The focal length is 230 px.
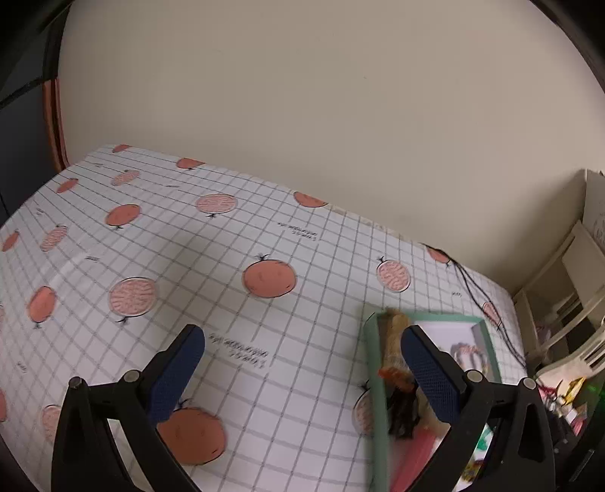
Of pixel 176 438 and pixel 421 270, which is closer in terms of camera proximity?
pixel 176 438

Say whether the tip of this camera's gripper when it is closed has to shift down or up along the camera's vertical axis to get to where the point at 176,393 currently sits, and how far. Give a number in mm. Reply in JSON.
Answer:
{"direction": "down", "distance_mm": 17}

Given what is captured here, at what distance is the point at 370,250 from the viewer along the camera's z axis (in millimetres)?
389

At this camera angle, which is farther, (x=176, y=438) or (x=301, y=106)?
(x=301, y=106)

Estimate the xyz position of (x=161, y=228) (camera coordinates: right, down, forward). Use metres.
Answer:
(-0.220, -0.050, 0.316)

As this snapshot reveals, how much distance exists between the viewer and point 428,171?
1.243 ft

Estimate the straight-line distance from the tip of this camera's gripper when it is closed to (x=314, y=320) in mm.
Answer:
153

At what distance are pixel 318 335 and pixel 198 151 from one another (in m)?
0.49

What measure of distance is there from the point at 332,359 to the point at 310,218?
0.25 metres

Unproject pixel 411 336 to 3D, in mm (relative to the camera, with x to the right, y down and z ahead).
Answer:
(51, 35, 95)

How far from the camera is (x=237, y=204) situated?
393 millimetres

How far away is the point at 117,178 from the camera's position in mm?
378

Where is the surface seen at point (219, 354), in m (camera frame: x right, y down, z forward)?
(-0.087, 0.099, 0.223)

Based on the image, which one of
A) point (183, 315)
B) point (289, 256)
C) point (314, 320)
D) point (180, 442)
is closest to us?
point (180, 442)

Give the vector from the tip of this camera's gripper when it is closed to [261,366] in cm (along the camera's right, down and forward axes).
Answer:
(-4.2, 7.6, 9.4)

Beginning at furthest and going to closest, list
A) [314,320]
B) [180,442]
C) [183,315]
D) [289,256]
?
[289,256]
[314,320]
[183,315]
[180,442]

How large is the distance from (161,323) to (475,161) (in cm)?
57.4

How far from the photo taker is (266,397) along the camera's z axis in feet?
0.67

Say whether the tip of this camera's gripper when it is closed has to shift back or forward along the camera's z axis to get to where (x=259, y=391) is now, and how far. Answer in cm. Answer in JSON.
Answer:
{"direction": "forward", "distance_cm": 7.5}

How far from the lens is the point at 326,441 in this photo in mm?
182

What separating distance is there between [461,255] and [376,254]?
271 mm

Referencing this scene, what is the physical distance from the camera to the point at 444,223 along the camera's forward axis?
43.3 centimetres

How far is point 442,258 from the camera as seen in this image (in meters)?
0.43

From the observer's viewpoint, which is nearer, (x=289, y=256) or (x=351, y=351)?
(x=351, y=351)

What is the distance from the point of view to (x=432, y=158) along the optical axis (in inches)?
14.23

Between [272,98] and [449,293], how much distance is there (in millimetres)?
503

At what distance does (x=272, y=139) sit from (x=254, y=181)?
0.10 meters
